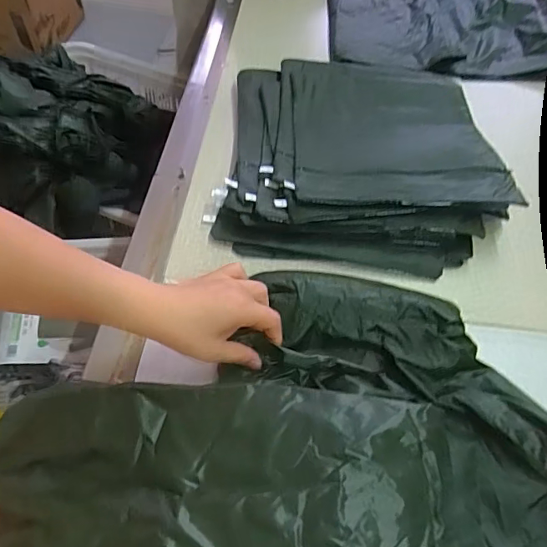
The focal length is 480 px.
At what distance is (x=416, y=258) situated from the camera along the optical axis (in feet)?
1.807

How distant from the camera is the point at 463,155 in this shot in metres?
0.626

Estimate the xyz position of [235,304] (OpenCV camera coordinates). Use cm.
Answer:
(-3.3, 2.6, 40.7)

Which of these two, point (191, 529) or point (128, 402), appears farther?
point (128, 402)

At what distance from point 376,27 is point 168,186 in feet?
1.775

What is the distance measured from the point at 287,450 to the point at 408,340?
0.549ft

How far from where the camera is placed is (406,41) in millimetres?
843

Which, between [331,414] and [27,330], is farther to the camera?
[27,330]

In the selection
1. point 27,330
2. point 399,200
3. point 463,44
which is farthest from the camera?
point 27,330

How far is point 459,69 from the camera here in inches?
31.10

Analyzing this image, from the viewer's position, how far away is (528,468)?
40.6 cm

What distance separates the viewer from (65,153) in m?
1.064

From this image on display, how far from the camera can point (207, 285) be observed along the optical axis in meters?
0.422

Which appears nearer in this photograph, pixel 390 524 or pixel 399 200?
pixel 390 524

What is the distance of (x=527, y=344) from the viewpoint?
50.2 centimetres

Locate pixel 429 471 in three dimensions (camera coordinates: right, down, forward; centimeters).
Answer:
(11.8, 14.9, 36.0)

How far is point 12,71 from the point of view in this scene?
3.510ft

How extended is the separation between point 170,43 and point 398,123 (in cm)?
187.6

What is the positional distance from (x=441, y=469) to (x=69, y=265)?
1.048 feet

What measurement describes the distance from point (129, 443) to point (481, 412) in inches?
11.85

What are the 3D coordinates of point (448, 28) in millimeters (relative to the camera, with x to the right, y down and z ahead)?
(320, -447, 870)

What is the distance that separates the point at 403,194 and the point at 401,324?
16.9 centimetres

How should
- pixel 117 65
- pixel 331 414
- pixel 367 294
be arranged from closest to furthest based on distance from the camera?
1. pixel 331 414
2. pixel 367 294
3. pixel 117 65
